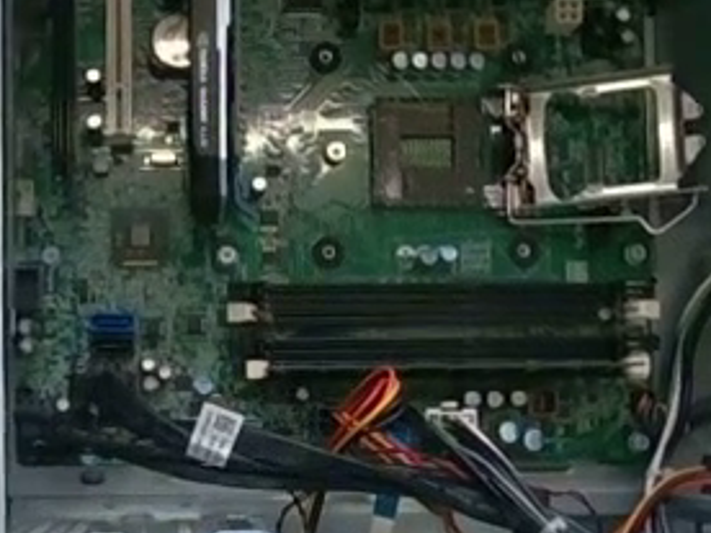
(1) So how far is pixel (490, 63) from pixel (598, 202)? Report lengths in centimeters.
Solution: About 6.8 centimeters.
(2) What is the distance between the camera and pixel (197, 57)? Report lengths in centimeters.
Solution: About 32.8 centimeters.
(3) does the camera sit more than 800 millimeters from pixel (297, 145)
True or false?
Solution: False.
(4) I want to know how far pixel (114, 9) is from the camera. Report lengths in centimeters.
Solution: About 38.2 centimeters.
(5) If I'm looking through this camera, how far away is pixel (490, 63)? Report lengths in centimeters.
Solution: About 41.8 centimeters.
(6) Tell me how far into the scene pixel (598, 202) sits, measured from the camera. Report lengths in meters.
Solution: About 0.401 meters.
